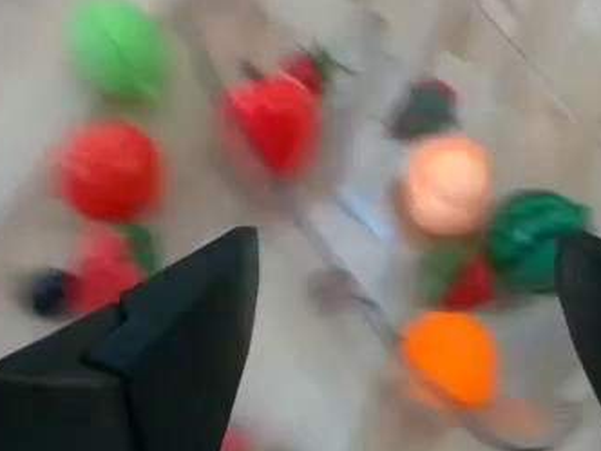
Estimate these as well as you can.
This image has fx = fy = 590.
Q: Align with the red fruit at [107, 160]: left or right?
A: left
Q: The gripper should point straight at the red strawberry at [469, 292]. How far must it move in each in-plane direction, in centimeters? Digits only. Positive means right and up.
A: 5.3, -13.1
Q: The red fruit at [107, 160] — how far ahead of the fingertips along the approach axis, in centimeters? Digits only.
A: 17.9
Q: After a 30 cm push forward along its pointing axis, is the end effector still shy of the red strawberry at [469, 292]?
A: Nope.
